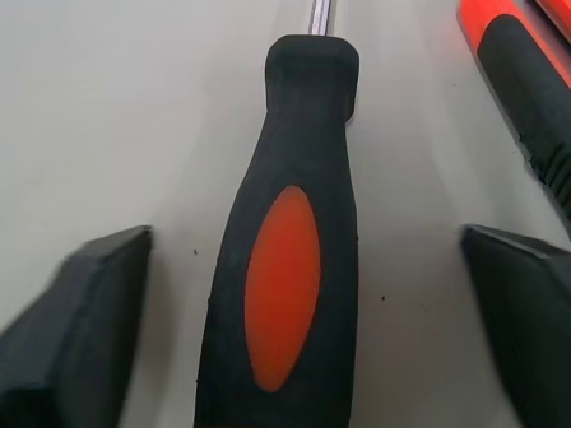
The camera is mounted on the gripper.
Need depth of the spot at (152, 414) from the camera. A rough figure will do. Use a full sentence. The z-distance from the camera to the spot at (152, 414) is 9 centimetres.
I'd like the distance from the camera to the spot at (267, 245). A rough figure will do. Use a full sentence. From where the picture was taken, the spot at (267, 245) is about 8 centimetres away.
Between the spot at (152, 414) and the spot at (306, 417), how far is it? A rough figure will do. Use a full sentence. A string stretched from the spot at (306, 417) to the spot at (152, 414) would measure 3 centimetres.
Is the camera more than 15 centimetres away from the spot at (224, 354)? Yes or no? no
